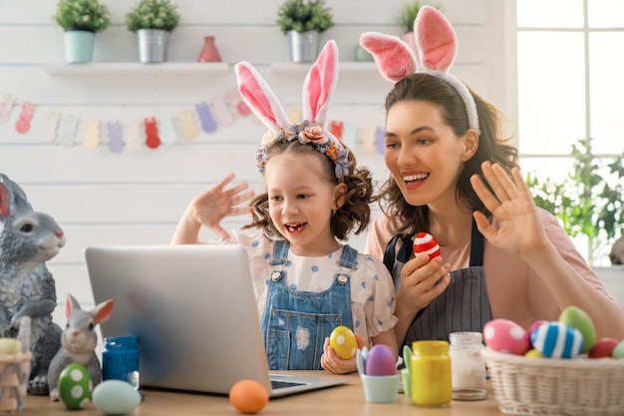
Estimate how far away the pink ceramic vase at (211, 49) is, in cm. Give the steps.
Opposite edges: (209, 35), (209, 62)
Physical size ≈ 11.9 cm
Size in pixels = 62 - 35 = 27 px
Focal length ≈ 830 px
Depth = focal length · physical size / size in pixels = 830 · 11.9 / 27 = 365.8 cm
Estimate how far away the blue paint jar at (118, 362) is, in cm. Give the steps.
Opposite edges: (135, 336), (135, 388)
Physical size ≈ 8.8 cm
Size in pixels = 388 - 336 = 52 px
Depth = focal length · physical size / size in pixels = 830 · 8.8 / 52 = 140.5 cm
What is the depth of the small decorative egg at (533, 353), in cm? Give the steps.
Opposite edges: (524, 355), (542, 355)
Physical size ≈ 2.6 cm
Size in pixels = 542 - 524 = 18 px
Depth = focal length · physical size / size in pixels = 830 · 2.6 / 18 = 119.9 cm
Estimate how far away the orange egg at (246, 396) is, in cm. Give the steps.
Opposite edges: (228, 396), (268, 396)
Physical size ≈ 5.9 cm
Size in pixels = 268 - 228 = 40 px
Depth = focal length · physical size / size in pixels = 830 · 5.9 / 40 = 122.4 cm
